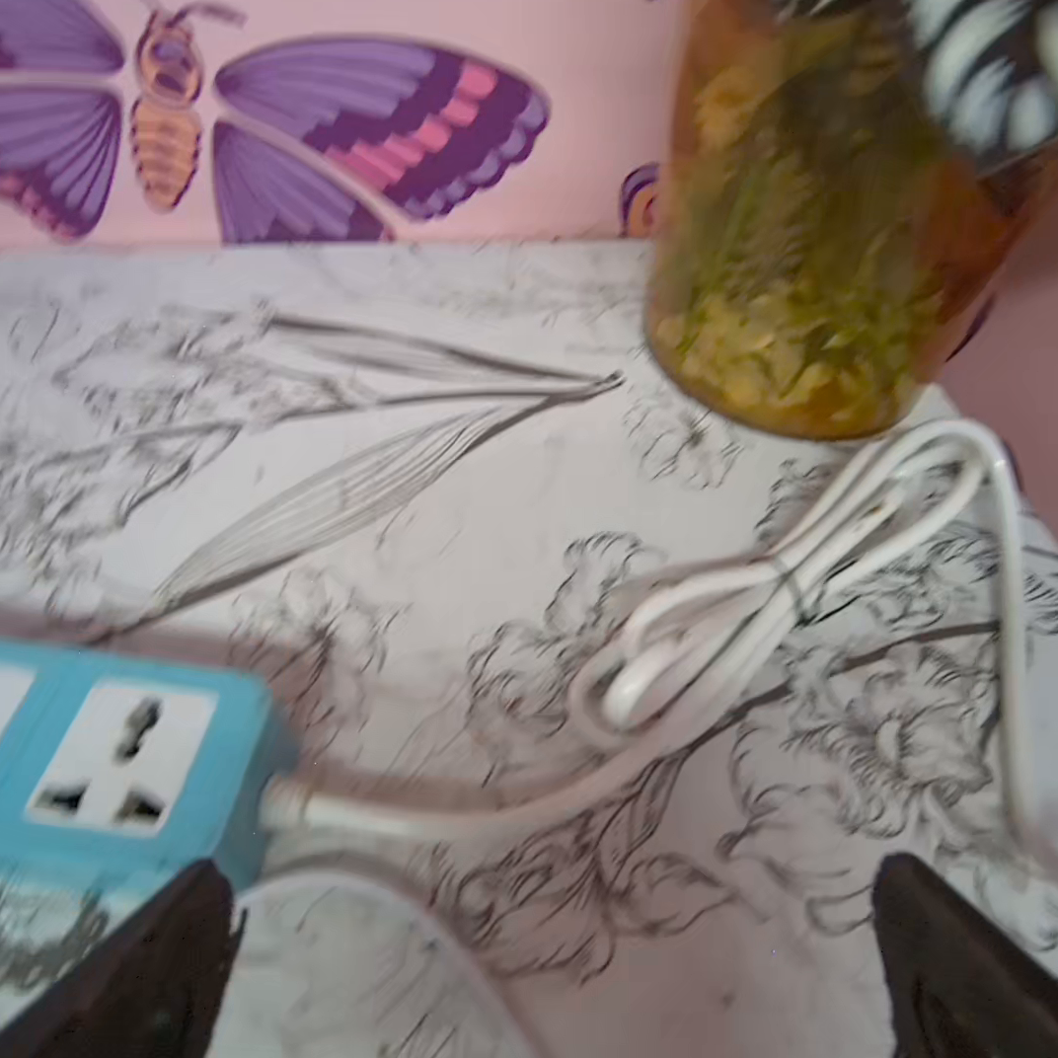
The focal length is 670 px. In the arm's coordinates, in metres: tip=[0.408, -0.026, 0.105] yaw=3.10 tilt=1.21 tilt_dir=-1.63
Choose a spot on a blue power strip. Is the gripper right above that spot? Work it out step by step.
Blue power strip: at (82, 767)
Spot straight below the gripper: (533, 1021)
Error right in the image ≈ -0.114 m
Error up in the image ≈ 0.041 m
Image right, in the arm's axes = (cos(yaw), sin(yaw)) = (cos(3.10), sin(3.10)) = (-0.999, 0.042)
Image up, in the arm's axes = (-sin(yaw), cos(yaw)) = (-0.042, -0.999)
Move = error right × image right + error up × image up = -0.114 × (-0.999, 0.042) + 0.041 × (-0.042, -0.999) = (0.112, -0.046) m
Goal = tip + move = (0.408, -0.026) + (0.112, -0.046) = (0.520, -0.072) m
Distance to move = √(0.112² + (-0.046)²) = 0.121 m
Lined up (within 0.02 m)? 0.121 ≥ 0.02, so no
